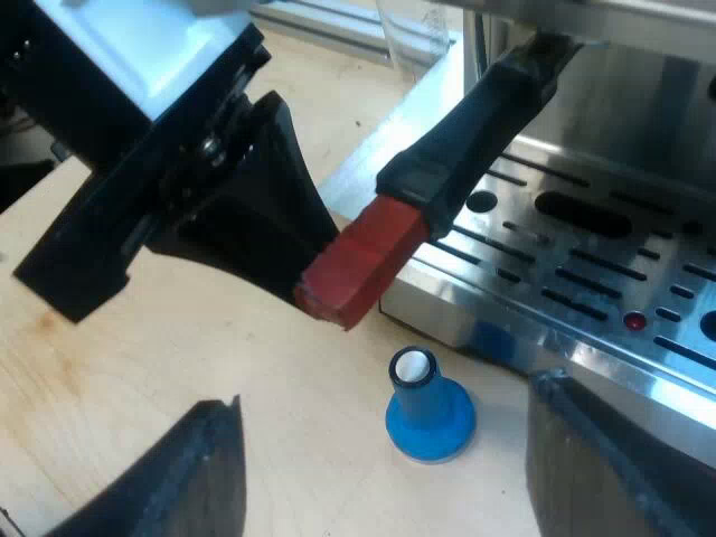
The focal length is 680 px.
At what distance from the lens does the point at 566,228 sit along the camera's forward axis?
0.39m

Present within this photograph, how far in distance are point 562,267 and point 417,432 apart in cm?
11.9

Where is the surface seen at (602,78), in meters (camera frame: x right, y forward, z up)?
(0.125, 0.366, 0.107)

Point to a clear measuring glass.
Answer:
[416, 31]

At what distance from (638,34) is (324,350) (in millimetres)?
287

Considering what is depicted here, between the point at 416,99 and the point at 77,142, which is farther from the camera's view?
the point at 416,99

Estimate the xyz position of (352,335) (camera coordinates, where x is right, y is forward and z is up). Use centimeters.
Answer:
(-1.0, 44.5, -3.6)

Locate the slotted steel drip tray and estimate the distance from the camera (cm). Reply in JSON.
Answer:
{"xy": [582, 246], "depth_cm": 37.8}

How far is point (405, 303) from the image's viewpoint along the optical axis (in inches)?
16.11

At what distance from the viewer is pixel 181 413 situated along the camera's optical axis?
17.28 inches

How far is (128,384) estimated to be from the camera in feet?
1.51

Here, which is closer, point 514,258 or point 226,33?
point 226,33

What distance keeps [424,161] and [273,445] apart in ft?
0.76

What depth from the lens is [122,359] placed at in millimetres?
475

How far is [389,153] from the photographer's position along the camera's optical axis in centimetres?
46.4

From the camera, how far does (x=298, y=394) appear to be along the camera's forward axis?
428mm

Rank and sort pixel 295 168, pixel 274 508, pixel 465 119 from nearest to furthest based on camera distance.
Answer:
pixel 295 168 < pixel 465 119 < pixel 274 508

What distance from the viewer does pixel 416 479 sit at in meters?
0.38

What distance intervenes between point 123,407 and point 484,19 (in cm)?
32.8

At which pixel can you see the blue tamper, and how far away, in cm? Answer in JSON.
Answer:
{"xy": [429, 408], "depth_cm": 35.4}
